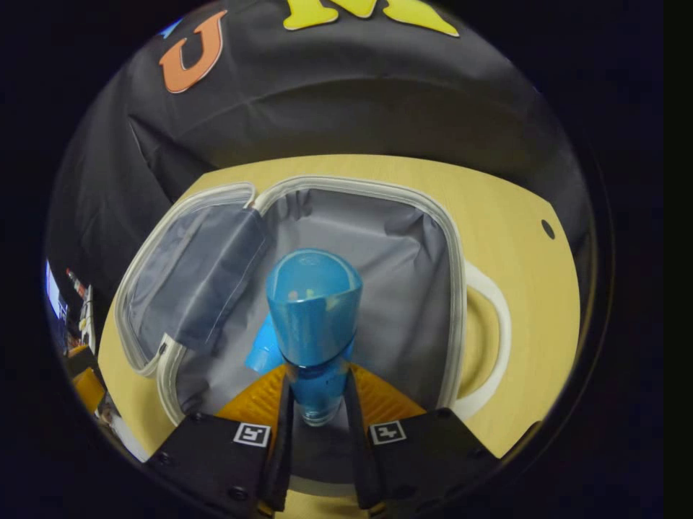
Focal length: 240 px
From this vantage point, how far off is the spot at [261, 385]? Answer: 9.7 cm
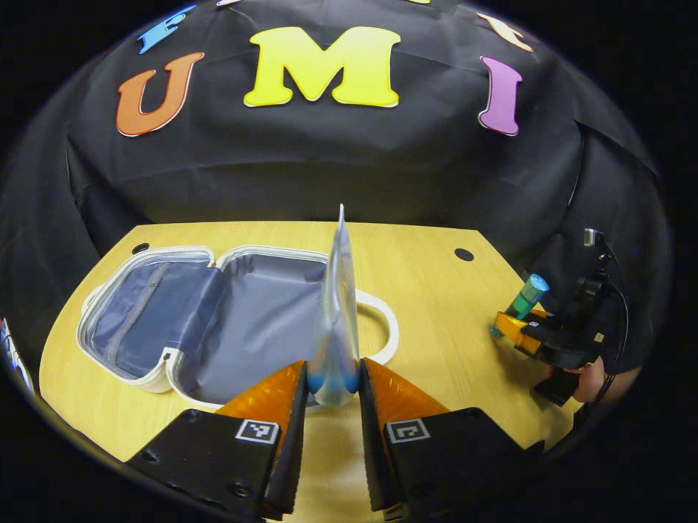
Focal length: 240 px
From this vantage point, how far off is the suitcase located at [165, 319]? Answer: 23.7 cm
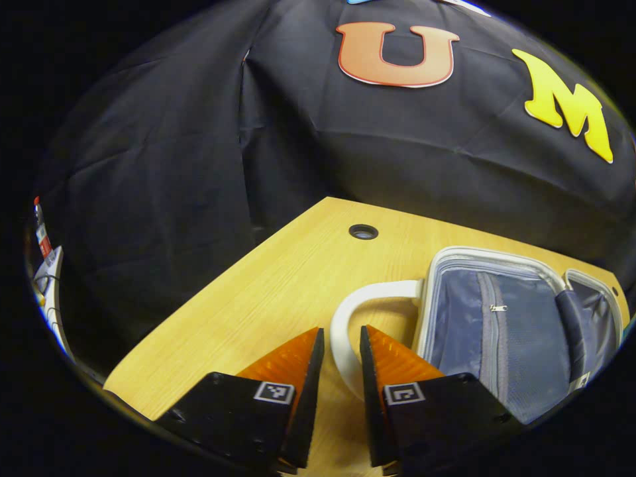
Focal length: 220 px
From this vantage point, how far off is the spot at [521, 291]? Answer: 14.4 cm
